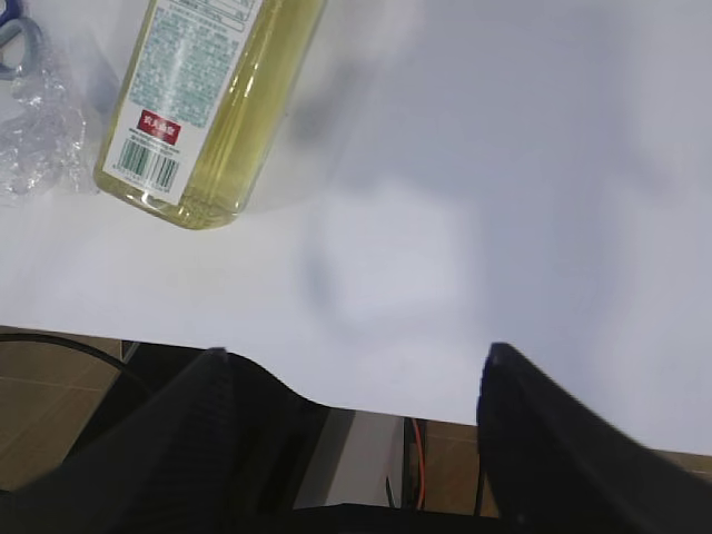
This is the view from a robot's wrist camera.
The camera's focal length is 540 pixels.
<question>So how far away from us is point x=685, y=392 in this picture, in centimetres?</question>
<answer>27.7</answer>
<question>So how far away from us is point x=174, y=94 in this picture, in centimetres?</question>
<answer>22.8</answer>
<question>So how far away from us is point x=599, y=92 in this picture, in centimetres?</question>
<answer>26.3</answer>
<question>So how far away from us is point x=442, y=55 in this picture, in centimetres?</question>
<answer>27.1</answer>
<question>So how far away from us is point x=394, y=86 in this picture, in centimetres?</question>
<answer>27.7</answer>
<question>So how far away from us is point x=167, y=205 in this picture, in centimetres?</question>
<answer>23.7</answer>
